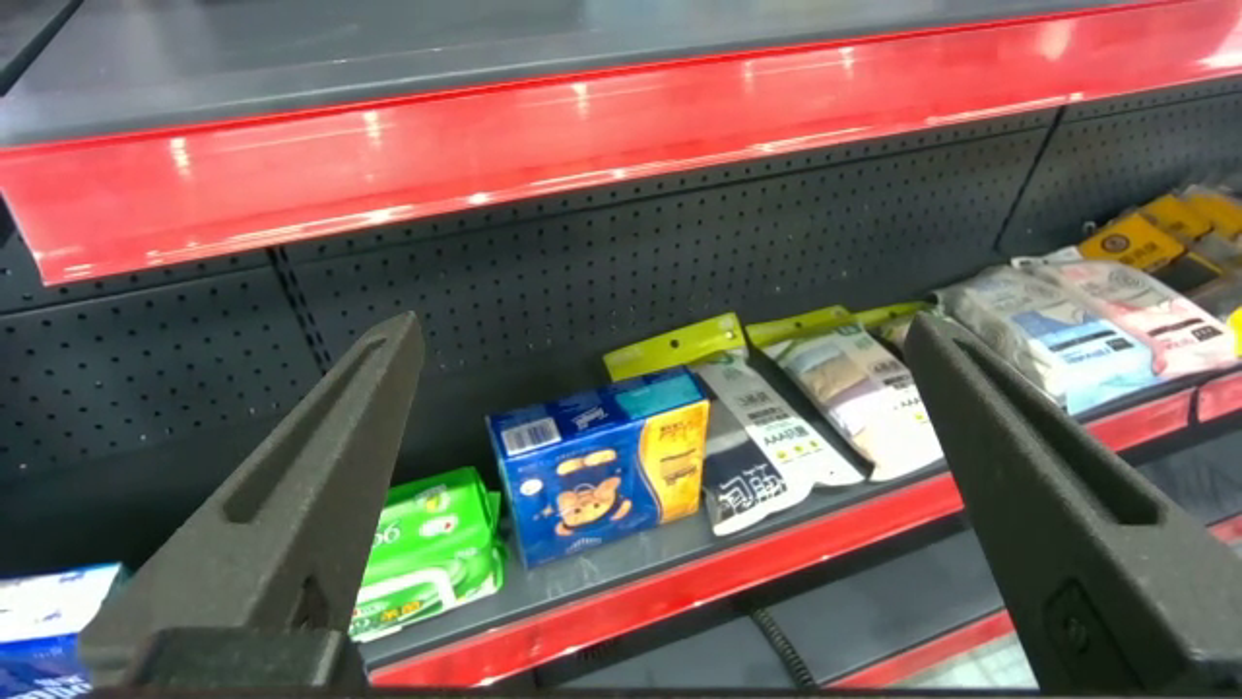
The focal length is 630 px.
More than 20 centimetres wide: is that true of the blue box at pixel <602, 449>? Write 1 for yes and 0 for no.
0
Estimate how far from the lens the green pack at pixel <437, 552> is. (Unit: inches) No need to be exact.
17 inches.
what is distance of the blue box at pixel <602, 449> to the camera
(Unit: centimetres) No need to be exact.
Depth: 46 centimetres.
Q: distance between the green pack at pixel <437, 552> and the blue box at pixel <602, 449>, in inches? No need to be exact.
roughly 5 inches
